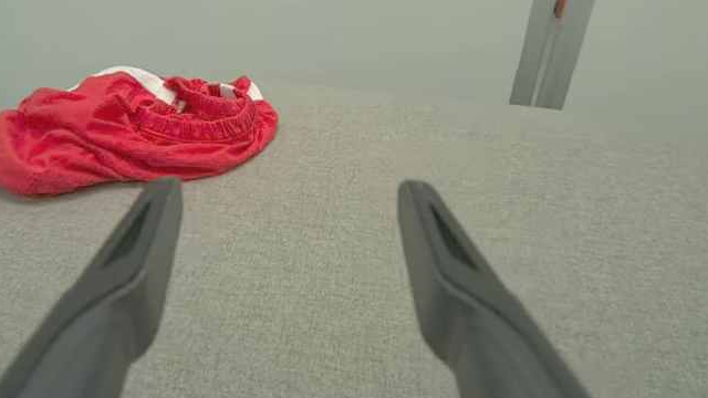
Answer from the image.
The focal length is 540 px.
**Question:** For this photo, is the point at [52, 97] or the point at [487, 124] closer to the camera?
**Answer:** the point at [52, 97]

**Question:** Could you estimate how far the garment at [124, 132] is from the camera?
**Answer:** around 359 mm

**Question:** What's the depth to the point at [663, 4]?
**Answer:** around 784 mm

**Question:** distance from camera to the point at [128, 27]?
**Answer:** around 860 mm

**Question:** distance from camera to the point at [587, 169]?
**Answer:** around 424 mm

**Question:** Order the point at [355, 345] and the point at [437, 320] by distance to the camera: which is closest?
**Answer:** the point at [437, 320]

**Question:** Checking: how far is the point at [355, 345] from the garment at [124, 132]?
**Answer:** around 220 mm

